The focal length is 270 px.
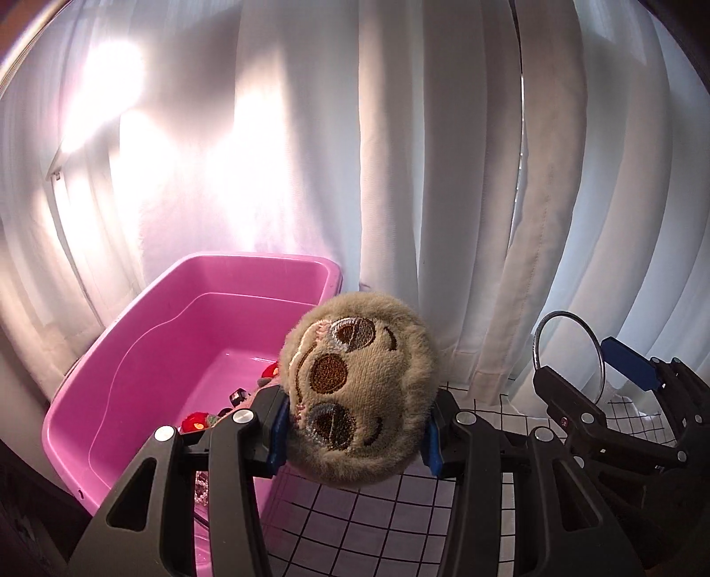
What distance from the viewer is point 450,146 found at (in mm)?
224

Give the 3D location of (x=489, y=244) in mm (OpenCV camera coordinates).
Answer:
(146, -57, 268)

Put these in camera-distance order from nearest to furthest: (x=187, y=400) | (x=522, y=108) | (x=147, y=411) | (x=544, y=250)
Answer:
1. (x=522, y=108)
2. (x=544, y=250)
3. (x=147, y=411)
4. (x=187, y=400)

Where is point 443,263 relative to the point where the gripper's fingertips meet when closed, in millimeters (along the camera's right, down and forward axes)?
(101, -74, 171)

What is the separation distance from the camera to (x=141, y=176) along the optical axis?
0.266 meters

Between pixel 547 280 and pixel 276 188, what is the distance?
0.330 m

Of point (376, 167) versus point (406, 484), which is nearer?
point (376, 167)

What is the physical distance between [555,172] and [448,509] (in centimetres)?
38.9

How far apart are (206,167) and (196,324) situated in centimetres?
24.7

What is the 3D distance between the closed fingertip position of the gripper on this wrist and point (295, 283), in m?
0.246

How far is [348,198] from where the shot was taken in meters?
0.292

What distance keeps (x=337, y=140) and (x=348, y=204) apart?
0.247ft

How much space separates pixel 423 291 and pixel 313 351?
261 mm

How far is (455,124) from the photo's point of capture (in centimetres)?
21.0

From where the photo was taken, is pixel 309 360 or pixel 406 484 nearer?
pixel 309 360

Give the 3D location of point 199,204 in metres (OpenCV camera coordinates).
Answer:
(-0.246, -0.147, 0.362)

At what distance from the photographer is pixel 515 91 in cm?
17.2

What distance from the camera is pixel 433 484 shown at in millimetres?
275

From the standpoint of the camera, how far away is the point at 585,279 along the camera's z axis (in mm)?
247

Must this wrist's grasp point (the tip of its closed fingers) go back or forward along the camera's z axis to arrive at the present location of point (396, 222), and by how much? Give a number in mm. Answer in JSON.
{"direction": "forward", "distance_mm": 132}

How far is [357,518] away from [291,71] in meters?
0.486

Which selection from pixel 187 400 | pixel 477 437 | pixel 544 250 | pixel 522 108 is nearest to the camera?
pixel 477 437

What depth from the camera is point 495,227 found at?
254mm

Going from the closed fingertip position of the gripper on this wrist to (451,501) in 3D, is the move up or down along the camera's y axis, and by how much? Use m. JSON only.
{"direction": "down", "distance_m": 0.217}

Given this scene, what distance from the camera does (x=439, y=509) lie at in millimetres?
246

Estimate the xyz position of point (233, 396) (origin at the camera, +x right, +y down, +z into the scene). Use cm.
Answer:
(-17.9, 14.4, 35.4)

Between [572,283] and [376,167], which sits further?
[572,283]
